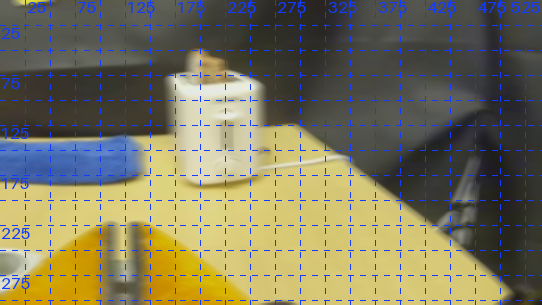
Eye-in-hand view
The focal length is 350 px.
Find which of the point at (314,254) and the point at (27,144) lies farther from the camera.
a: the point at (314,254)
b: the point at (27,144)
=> b
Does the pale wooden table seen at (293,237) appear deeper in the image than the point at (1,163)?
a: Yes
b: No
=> b
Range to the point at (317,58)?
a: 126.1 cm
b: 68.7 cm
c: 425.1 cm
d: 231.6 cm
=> b
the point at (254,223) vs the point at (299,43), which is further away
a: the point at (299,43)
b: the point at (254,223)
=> a
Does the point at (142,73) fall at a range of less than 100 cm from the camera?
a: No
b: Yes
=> b
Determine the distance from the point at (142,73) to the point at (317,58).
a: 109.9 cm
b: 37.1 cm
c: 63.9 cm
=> b
